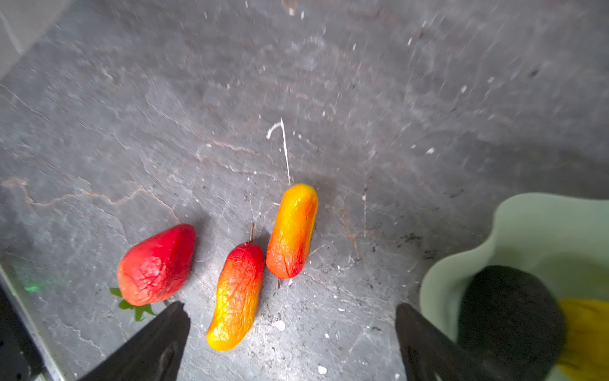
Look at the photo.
Q: Should I tell a person facing the camera to turn to their right from the long red-and-yellow fruit @ (x=295, y=221) to find the red strawberry @ (x=155, y=265)?
A: Yes
Q: Suppose I flip the picture like a mirror. Where does the long red-and-yellow fruit @ (x=295, y=221) land relative to the red strawberry @ (x=155, y=265): left or right?
A: Left
